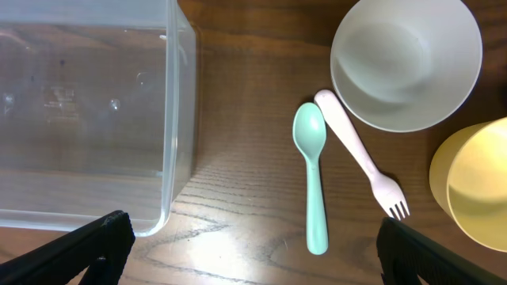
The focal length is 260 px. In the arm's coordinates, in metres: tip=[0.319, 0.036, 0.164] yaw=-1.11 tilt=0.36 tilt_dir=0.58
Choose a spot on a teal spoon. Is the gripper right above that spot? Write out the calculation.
Teal spoon: at (309, 127)
Going straight down, the gripper lands at: (259, 162)
Gap right in the picture: about 0.050 m
Gap up in the picture: about 0.038 m
Picture right, in the arm's axes = (cos(yaw), sin(yaw)) = (cos(-1.11), sin(-1.11)) = (0.445, -0.896)
Picture up, in the arm's axes = (-sin(yaw), cos(yaw)) = (0.896, 0.445)
Move = gap right * picture right + gap up * picture up = 0.050 * (0.445, -0.896) + 0.038 * (0.896, 0.445) = (0.056, -0.028) m
New position = tip + move = (0.319, 0.036) + (0.056, -0.028) = (0.375, 0.008) m
Length of the move = sqrt(0.056^2 + (-0.028)^2) = 0.063 m
Lined up (within 0.02 m)? 0.063 >= 0.02, so no
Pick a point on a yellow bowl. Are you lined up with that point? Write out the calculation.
Yellow bowl: at (469, 162)
Going straight down, the gripper lands at: (259, 162)
Gap right in the picture: about 0.212 m
Gap up in the picture: about 0.003 m
Picture right, in the arm's axes = (cos(yaw), sin(yaw)) = (cos(-1.11), sin(-1.11)) = (0.445, -0.896)
Picture up, in the arm's axes = (-sin(yaw), cos(yaw)) = (0.896, 0.445)
Move = gap right * picture right + gap up * picture up = 0.212 * (0.445, -0.896) + 0.003 * (0.896, 0.445) = (0.097, -0.189) m
New position = tip + move = (0.319, 0.036) + (0.097, -0.189) = (0.416, -0.153) m
Length of the move = sqrt(0.097^2 + (-0.189)^2) = 0.212 m
Lined up (within 0.02 m)? 0.212 >= 0.02, so no
